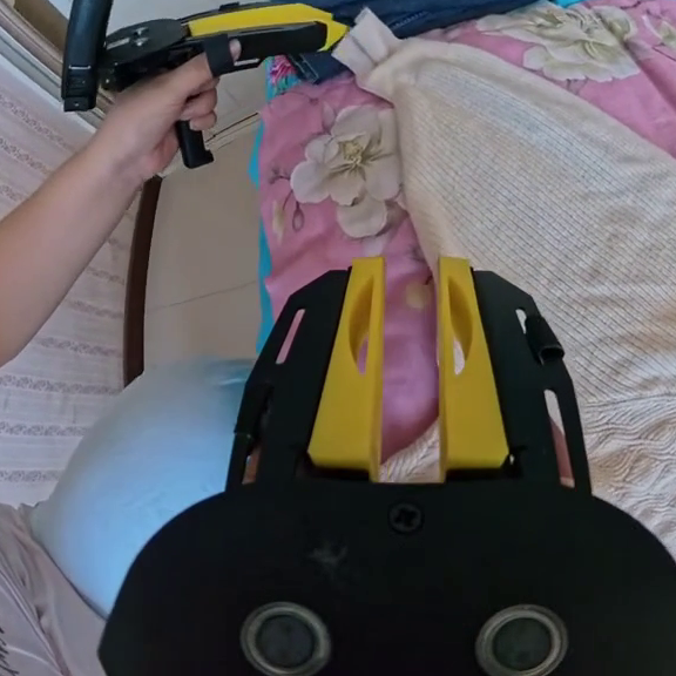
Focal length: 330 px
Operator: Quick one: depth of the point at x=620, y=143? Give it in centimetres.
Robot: 17.2 cm
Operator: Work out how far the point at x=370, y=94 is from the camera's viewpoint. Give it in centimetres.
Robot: 28.2 cm
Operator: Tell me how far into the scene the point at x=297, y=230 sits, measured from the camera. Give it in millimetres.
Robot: 305 mm
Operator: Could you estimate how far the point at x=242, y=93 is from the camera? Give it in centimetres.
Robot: 102.9 cm
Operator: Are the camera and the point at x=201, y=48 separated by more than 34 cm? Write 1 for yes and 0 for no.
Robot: 0
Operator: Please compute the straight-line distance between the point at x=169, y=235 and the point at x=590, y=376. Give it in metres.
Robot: 1.622 m
